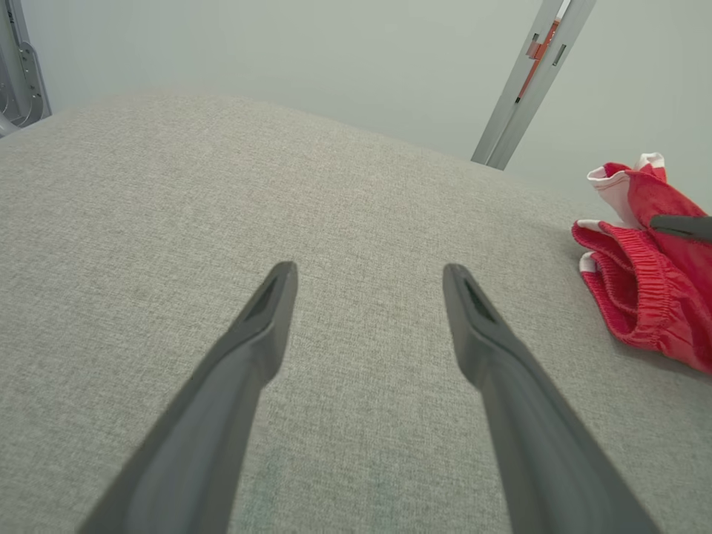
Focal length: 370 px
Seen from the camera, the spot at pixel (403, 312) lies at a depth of 22.3 cm.
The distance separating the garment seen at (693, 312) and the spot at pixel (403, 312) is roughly 18.3 cm.
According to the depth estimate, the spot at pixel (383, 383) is 19.1 cm from the camera.
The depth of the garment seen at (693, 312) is 21.9 cm.
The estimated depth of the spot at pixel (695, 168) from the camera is 68.4 cm.
